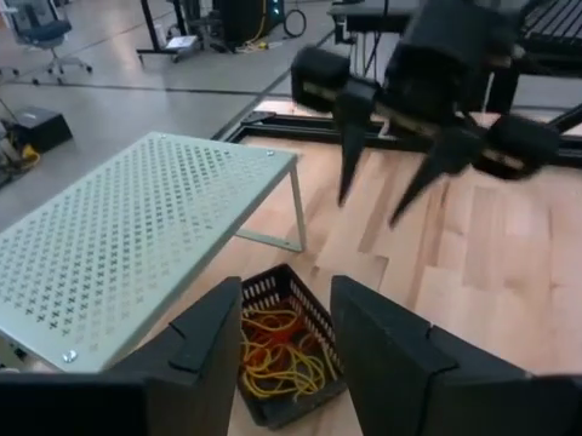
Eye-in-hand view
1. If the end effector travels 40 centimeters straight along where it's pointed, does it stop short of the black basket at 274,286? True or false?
false
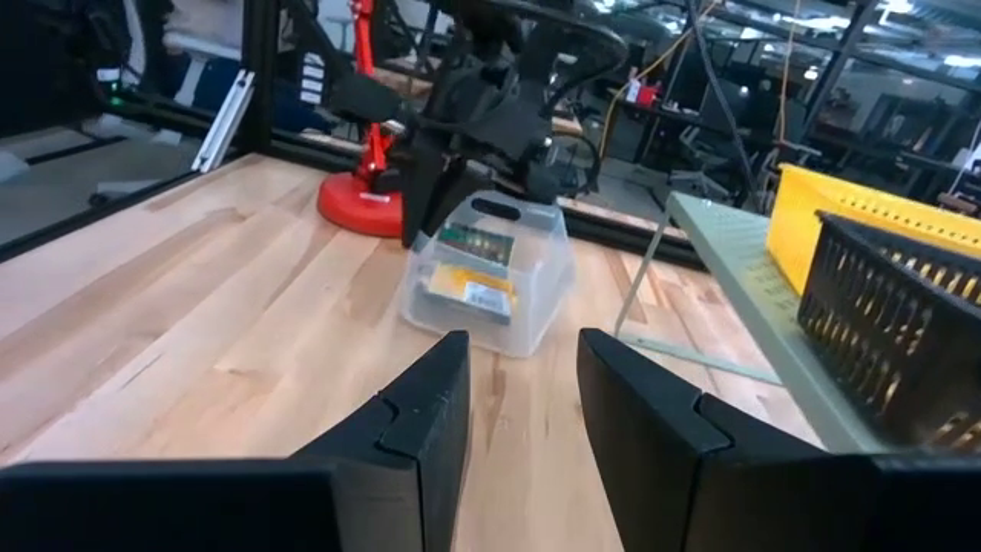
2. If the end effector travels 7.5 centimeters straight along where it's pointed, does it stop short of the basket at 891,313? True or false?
false
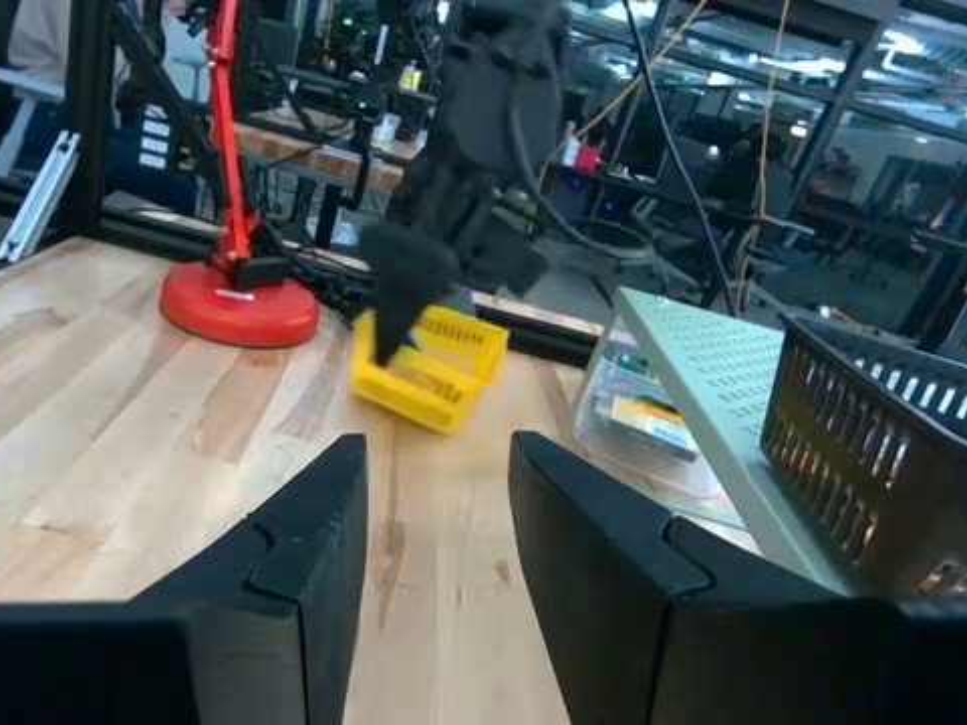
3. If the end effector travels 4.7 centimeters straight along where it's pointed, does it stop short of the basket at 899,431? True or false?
true
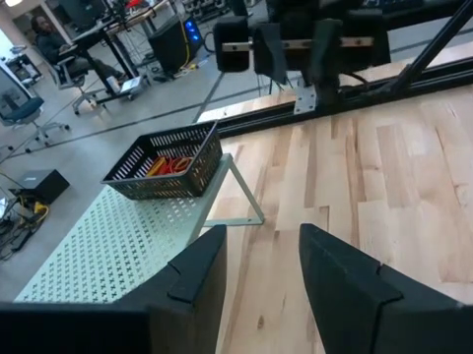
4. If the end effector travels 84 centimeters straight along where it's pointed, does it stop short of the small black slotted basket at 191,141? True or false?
false
